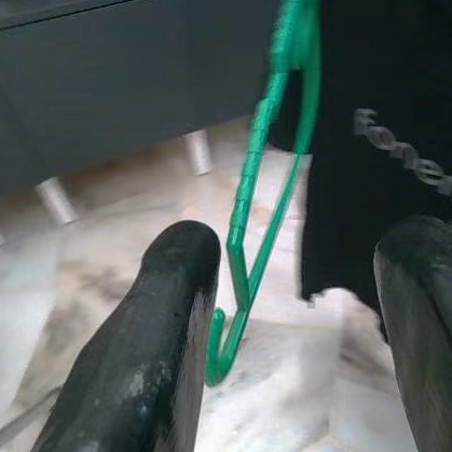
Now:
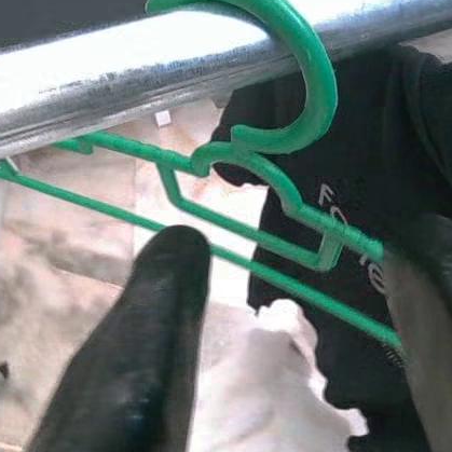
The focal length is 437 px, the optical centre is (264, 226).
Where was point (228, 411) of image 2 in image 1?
[282, 422]
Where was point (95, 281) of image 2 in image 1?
hidden
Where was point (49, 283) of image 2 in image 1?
[102, 312]
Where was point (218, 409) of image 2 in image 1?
[271, 420]
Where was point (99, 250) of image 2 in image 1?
hidden
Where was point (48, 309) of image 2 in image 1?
hidden
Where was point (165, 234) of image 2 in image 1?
on the gripper
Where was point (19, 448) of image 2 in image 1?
out of view
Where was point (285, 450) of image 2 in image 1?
out of view
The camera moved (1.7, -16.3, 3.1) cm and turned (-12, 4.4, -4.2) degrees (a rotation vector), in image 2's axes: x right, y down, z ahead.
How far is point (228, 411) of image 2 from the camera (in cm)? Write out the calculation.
In image 1: (282, 422)
Lens distortion: small
Corrected for the turn = (282, 422) rotated by (12, -4.4, 4.2) degrees = (238, 320)
Shift in y = 320 − 411 = -91 px
Pixels from centre = 320 − 226 = 94 px
Depth = (focal length × move down − pixels from centre × move ahead) ÷ shift = (437 × (-16.3) − 94 × 3.1) ÷ (-91) = (-7123.1 − 291.4) ÷ (-91) = -7414.5 ÷ (-91) = 81.5 cm
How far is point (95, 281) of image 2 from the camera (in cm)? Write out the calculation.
In image 1: hidden, so can't triangulate
Depth by eye ≈ 94.7 cm
